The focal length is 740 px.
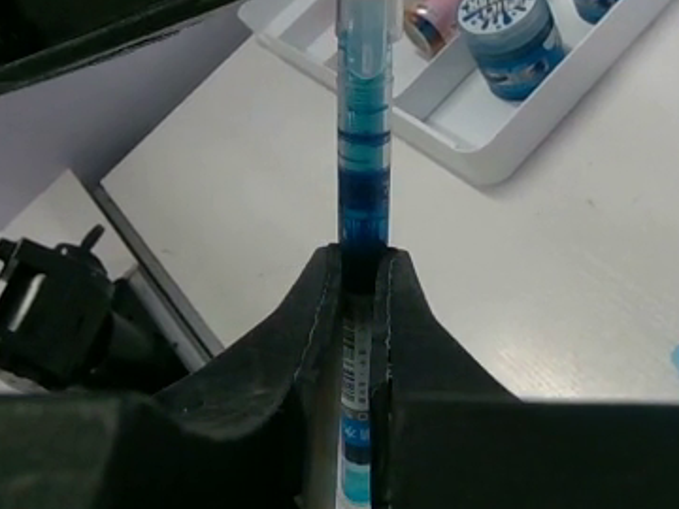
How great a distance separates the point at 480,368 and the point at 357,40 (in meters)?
0.06

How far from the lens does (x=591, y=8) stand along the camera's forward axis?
51.6 cm

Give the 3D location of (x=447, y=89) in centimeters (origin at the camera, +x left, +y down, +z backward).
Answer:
(-8.5, -12.9, -56.5)

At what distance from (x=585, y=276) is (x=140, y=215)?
0.41 m

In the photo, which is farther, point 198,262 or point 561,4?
point 198,262

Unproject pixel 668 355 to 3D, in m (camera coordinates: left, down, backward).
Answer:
(-0.177, 0.055, -0.394)

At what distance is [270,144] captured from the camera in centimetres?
65.0

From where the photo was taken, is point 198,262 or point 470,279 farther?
point 198,262

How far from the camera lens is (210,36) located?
2.576 ft

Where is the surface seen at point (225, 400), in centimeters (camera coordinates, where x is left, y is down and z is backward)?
(1.1, 1.5, -7.8)

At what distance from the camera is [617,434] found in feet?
0.11

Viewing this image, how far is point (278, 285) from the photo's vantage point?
0.57 m

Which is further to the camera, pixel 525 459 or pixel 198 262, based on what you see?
pixel 198 262

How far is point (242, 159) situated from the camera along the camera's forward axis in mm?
658

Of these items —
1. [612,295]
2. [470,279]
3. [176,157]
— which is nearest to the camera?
[612,295]

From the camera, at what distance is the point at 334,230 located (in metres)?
0.56

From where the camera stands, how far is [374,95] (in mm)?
123

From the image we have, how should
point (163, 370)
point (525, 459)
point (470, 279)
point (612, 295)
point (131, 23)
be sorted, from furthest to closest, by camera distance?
point (163, 370)
point (470, 279)
point (612, 295)
point (131, 23)
point (525, 459)

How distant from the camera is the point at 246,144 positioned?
0.67 m

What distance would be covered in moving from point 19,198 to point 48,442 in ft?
2.60

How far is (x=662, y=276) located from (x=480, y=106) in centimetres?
19.8

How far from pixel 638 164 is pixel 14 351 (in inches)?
15.65

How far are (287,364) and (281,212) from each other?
20.16 inches
